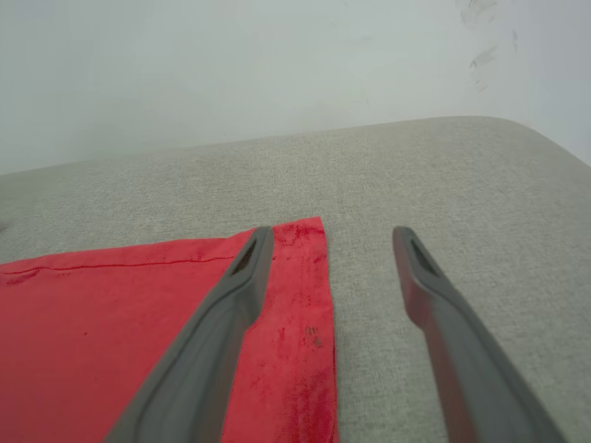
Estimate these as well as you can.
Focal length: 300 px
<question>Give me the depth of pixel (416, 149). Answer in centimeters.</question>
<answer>30.3 centimeters</answer>
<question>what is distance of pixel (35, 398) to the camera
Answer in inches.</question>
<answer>6.3 inches</answer>
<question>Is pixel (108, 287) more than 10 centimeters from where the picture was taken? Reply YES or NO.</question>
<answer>YES</answer>
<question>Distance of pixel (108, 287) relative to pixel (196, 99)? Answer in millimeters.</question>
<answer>431 millimeters</answer>
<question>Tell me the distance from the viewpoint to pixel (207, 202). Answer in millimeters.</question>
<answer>272 millimeters</answer>
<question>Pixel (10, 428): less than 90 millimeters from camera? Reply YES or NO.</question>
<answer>NO</answer>
